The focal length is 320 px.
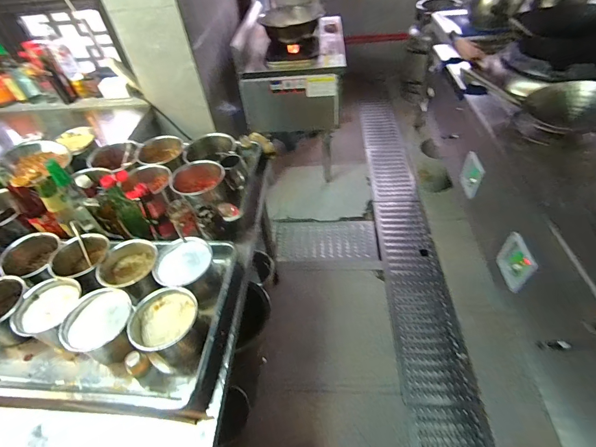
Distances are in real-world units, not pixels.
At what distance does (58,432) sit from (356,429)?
96.8cm

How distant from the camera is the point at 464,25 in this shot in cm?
167.2

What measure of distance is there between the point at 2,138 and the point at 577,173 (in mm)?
2368

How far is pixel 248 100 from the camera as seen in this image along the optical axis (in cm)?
169.6

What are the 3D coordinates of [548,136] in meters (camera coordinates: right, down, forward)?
(0.809, -0.280, 1.051)

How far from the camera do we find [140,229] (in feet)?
2.832

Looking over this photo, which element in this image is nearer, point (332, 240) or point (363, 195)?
point (332, 240)

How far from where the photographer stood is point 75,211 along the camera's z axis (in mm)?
833

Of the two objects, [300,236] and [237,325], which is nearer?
[237,325]

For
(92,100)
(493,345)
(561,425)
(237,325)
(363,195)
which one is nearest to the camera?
(237,325)

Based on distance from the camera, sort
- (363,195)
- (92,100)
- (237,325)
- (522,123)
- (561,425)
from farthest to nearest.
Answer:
(363,195) → (92,100) → (522,123) → (561,425) → (237,325)

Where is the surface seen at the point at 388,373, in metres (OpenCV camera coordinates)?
(0.366, 0.606, 1.313)

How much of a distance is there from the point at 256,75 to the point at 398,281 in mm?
1240

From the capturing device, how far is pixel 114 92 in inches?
56.65

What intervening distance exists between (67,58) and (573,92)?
1.943 metres

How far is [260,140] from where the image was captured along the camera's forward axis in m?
1.117

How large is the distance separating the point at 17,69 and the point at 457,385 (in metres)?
2.284

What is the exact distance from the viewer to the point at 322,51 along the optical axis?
1657mm

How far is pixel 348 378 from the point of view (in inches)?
52.00

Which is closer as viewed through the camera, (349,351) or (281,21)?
(349,351)

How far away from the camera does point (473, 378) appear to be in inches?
49.90

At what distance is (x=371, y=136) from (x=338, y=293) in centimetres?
123.0

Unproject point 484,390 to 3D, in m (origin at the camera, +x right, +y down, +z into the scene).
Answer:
(0.705, 0.632, 1.229)
